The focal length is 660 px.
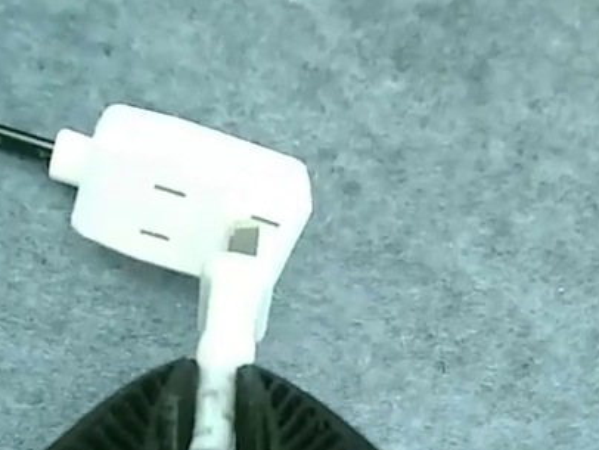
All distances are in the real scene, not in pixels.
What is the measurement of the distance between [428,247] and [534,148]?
3.4cm

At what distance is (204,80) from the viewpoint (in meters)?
0.146

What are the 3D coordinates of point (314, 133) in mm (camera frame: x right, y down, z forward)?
(3, -21, 154)

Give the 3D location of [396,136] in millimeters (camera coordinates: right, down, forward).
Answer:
(22, -20, 156)

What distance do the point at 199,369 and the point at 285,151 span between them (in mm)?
56

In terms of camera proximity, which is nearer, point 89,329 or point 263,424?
point 263,424

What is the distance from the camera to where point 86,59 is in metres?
0.141

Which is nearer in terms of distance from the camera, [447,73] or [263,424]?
[263,424]

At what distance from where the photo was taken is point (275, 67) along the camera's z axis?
5.73 inches

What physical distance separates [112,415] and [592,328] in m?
0.141

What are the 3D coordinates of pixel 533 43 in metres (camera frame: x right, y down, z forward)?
(0.049, -0.038, 0.147)

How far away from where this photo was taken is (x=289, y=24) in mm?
141

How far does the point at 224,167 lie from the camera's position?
0.140 meters

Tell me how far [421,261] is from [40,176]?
3.80 inches

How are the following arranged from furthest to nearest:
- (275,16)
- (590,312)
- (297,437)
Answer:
(590,312), (275,16), (297,437)

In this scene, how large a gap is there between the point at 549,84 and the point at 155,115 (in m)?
0.086

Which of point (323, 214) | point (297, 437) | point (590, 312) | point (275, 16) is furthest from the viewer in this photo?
point (590, 312)

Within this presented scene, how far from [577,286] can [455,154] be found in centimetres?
5.6

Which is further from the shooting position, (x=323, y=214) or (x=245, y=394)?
(x=323, y=214)

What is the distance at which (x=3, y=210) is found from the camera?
0.157 meters

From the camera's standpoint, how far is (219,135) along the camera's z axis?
5.66 inches

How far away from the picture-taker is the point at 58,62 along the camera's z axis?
0.141 m

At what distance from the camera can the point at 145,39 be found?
0.140m
